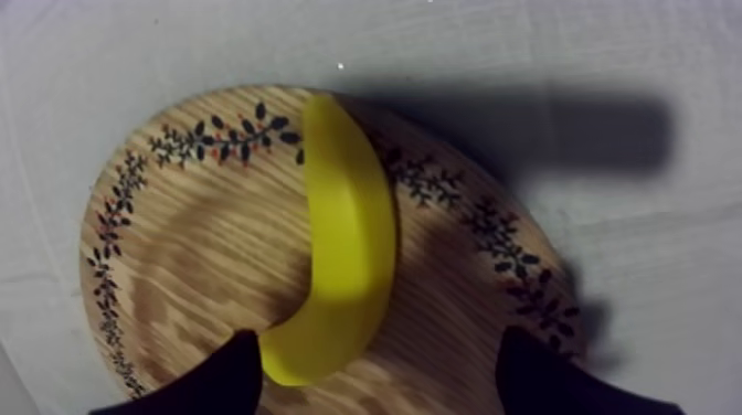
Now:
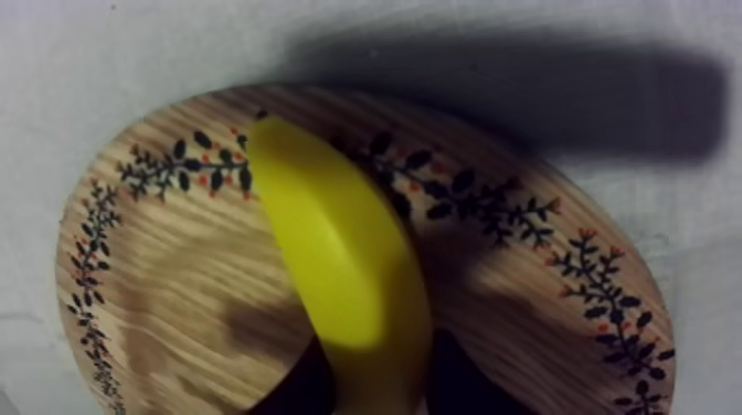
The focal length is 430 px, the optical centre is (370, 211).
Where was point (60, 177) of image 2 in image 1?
[95, 149]
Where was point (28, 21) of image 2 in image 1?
[81, 23]
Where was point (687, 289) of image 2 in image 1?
[591, 259]
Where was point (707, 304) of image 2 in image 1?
[613, 274]
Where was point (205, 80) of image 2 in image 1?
[222, 80]
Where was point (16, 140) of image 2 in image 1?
[59, 118]
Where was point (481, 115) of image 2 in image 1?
[414, 112]
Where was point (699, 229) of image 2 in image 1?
[595, 206]
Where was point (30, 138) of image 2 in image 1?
[73, 117]
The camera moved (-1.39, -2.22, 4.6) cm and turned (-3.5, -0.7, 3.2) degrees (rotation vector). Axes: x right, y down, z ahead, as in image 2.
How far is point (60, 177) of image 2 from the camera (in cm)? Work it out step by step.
Same point in image 1: (95, 149)
Lens distortion: too large to triangulate
Depth by eye ≈ 14.9 cm
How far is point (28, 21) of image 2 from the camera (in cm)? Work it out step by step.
Same point in image 1: (81, 23)
Lens distortion: too large to triangulate
Depth by eye ≈ 12.1 cm
